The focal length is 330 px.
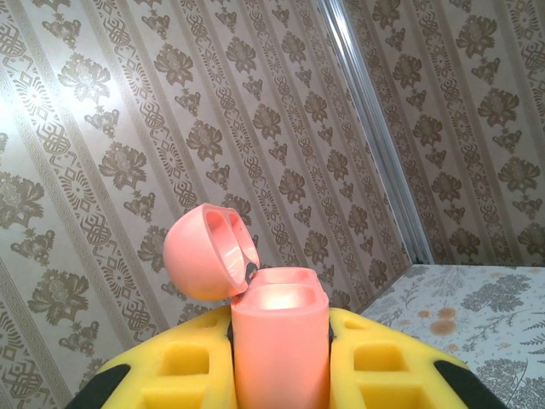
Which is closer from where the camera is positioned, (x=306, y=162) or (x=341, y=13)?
(x=306, y=162)

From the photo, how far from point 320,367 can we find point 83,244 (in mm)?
473

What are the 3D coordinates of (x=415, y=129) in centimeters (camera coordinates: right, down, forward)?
(31.7, -17.1, 74.5)

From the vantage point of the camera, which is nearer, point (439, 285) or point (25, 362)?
point (25, 362)

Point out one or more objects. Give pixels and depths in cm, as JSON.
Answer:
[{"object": "salmon-pink charging case", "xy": [279, 341], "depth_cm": 6.4}]

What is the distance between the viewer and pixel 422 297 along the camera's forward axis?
0.64 meters

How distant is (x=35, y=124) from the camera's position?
43.7 cm

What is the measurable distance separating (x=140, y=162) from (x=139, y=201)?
6.1 cm

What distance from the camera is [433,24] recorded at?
2.102 ft

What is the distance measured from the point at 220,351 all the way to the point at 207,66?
1.988ft

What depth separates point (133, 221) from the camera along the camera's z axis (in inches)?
19.41

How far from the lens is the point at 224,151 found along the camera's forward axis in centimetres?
59.2

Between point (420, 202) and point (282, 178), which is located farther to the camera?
point (420, 202)

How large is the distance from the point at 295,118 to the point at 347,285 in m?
0.37

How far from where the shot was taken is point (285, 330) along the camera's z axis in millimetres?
64

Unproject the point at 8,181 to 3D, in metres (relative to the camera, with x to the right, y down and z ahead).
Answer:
(-0.338, -0.029, 0.415)

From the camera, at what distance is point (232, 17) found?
635 mm

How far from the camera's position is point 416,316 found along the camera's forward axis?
1.949 feet
